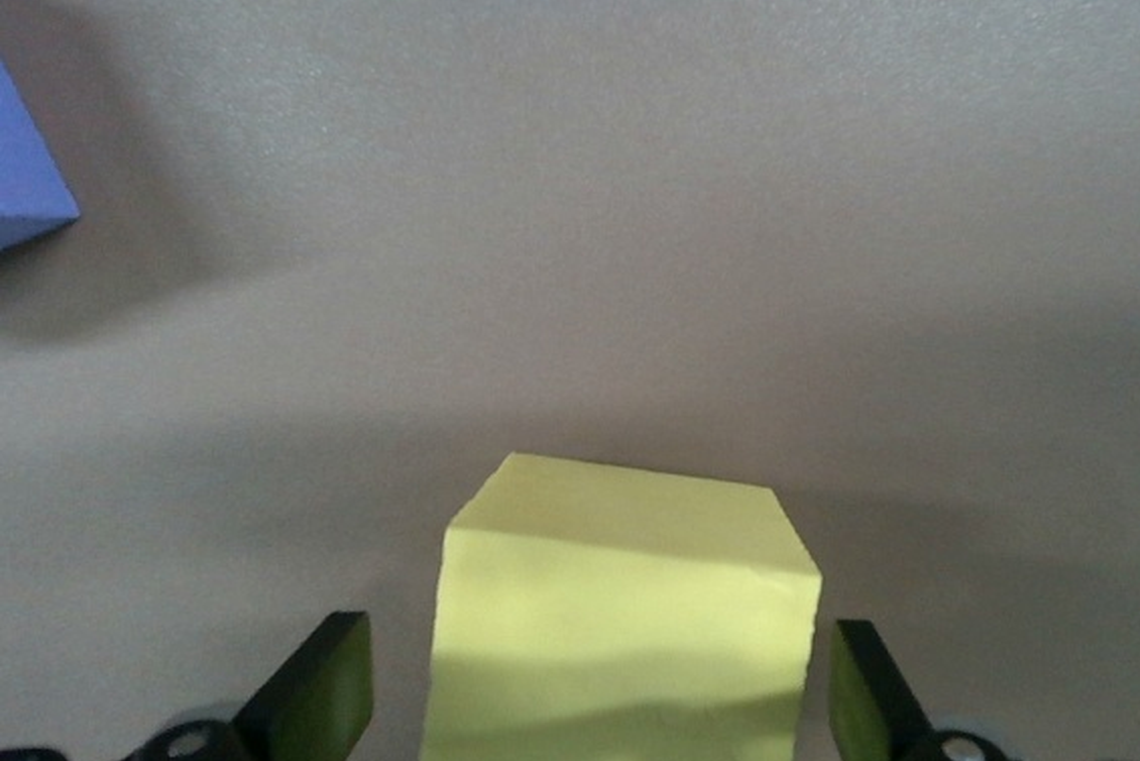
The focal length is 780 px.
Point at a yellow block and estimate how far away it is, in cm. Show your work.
Position in the image: (626, 610)
Edge pixels: (435, 642), (802, 680)
Size in the image = sqrt((802 - 435)^2 + (680 - 642)^2) = 369 px
Physical size: about 5.8 cm
Depth = focal length * physical size / size in the image = 780 * 5.8 / 369 = 12.3 cm
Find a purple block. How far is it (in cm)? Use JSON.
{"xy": [37, 202], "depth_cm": 16.4}
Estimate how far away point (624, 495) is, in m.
0.158
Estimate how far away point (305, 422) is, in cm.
18.3
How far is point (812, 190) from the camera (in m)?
0.172
